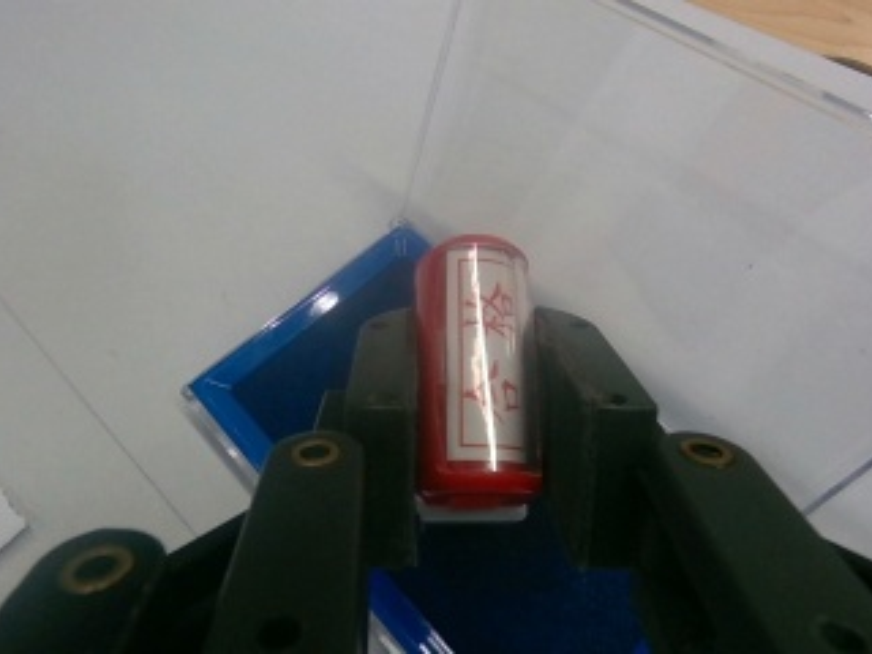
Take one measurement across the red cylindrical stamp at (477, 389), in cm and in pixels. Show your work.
Actual size ≈ 4.6 cm
Endpoints: (474, 235), (481, 508)
Apparent size = sqrt((481 - 474)^2 + (508 - 235)^2) = 273 px
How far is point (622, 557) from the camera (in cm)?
7.7
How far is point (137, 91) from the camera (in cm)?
25.9
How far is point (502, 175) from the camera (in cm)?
22.1
